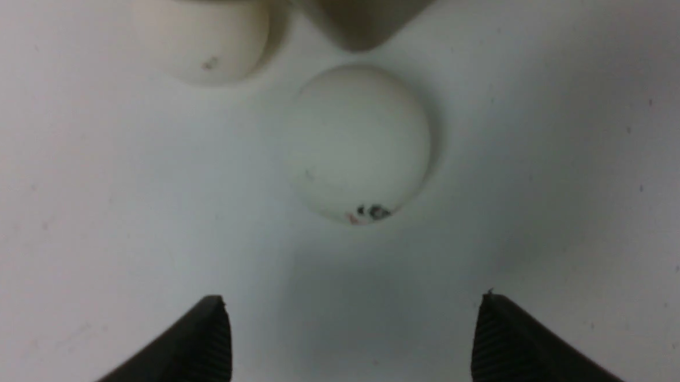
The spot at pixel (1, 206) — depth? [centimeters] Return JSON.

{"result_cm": 18.9}

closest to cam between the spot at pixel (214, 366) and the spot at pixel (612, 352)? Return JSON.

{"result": "spot at pixel (214, 366)"}

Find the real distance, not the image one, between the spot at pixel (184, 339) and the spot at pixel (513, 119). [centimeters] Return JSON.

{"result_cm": 11.4}

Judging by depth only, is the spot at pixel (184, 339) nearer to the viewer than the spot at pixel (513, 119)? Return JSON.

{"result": true}

